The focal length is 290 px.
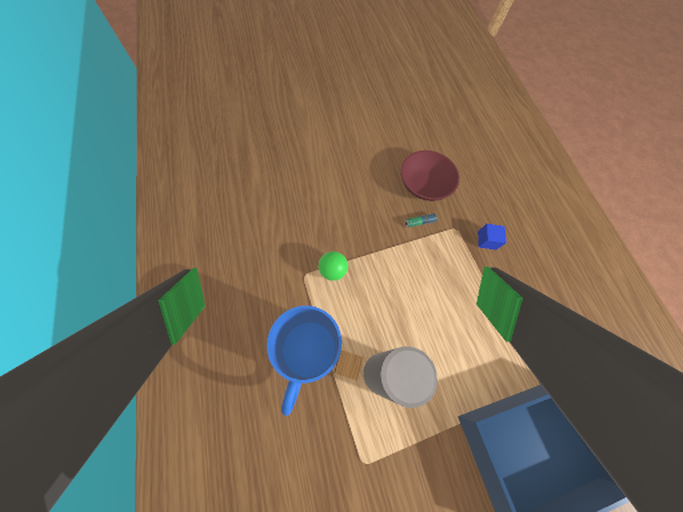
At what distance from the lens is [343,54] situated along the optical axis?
24.49 inches

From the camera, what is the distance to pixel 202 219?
0.460m

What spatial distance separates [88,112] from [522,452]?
1102 millimetres

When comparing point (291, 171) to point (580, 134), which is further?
point (580, 134)

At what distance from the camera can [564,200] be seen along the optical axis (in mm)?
516

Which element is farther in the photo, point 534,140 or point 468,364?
point 534,140

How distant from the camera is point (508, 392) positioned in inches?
15.41

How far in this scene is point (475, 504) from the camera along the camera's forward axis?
34.6 cm

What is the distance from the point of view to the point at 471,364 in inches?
15.81

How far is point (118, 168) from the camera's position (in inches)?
31.26

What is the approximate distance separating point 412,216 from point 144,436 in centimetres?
47.7

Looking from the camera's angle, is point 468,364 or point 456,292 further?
point 456,292

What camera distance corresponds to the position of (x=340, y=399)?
1.241ft

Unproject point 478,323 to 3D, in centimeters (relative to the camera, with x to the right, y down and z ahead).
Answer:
(20.0, 9.9, 42.3)

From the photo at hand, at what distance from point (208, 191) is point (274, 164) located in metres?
0.118

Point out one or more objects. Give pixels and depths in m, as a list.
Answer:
- ball [332,266]: 0.398 m
- bowl [430,175]: 0.513 m
- can [402,376]: 0.265 m
- cube [491,236]: 0.447 m
- tray [536,458]: 0.363 m
- battery [420,220]: 0.468 m

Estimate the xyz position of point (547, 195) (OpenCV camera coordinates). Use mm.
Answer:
(369, -109, 518)

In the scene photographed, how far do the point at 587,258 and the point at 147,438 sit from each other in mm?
688
